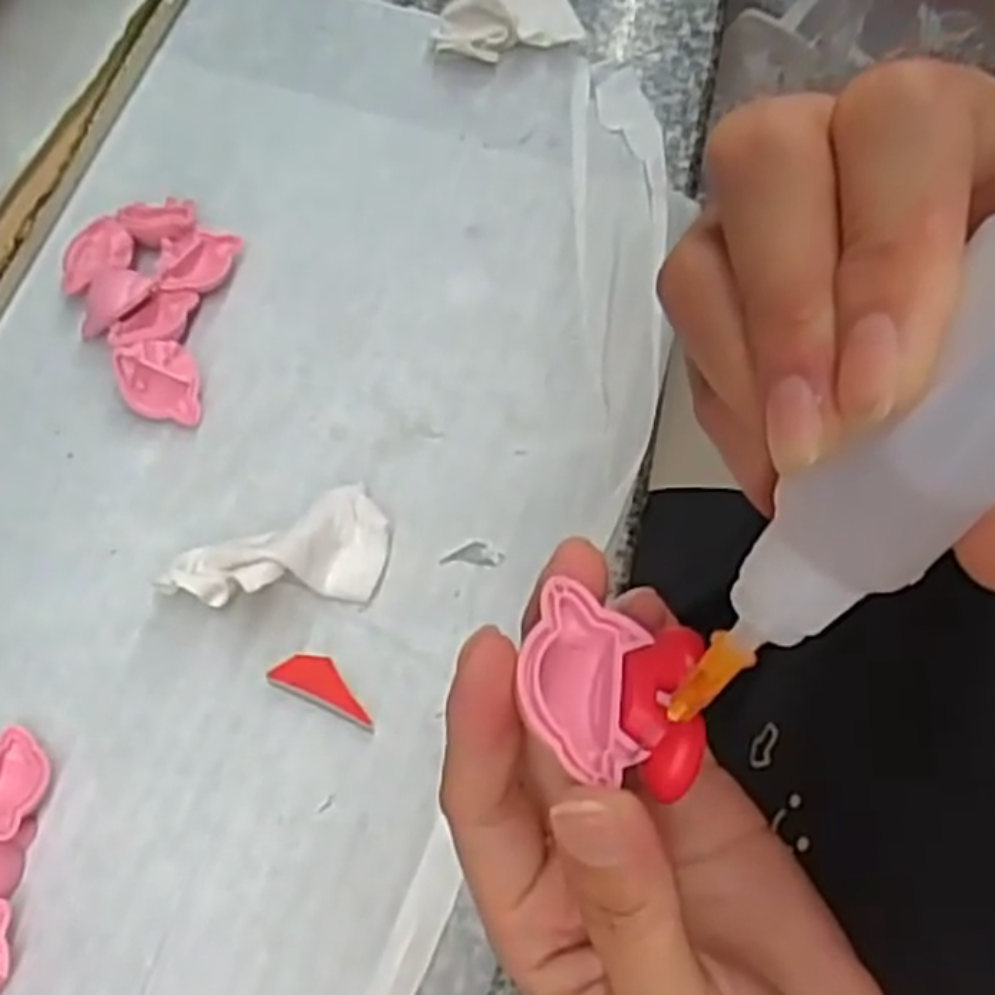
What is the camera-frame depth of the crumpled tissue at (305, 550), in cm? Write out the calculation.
Opposite edges: (157, 580), (383, 572)
Real size across the line of sight ≈ 7.9 cm
Size in pixels = √((383 − 157)² + (580 − 572)²) = 226 px
Focal length ≈ 1050 px
Distance = focal length × real size ÷ size in pixels = 1050 × 7.9 ÷ 226 = 36.7 cm
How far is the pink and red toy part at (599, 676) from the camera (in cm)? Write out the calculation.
Opposite edges: (579, 582), (580, 783)
Real size across the line of sight ≈ 3.6 cm
Size in pixels = √((580 − 579)² + (783 − 582)²) = 201 px
Distance = focal length × real size ÷ size in pixels = 1050 × 3.6 ÷ 201 = 18.8 cm
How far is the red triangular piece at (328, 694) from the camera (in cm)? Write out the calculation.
Opposite edges: (266, 673), (373, 725)
Real size across the line of sight ≈ 4.0 cm
Size in pixels = √((373 − 266)² + (725 − 673)²) = 119 px
Distance = focal length × real size ÷ size in pixels = 1050 × 4.0 ÷ 119 = 35.3 cm
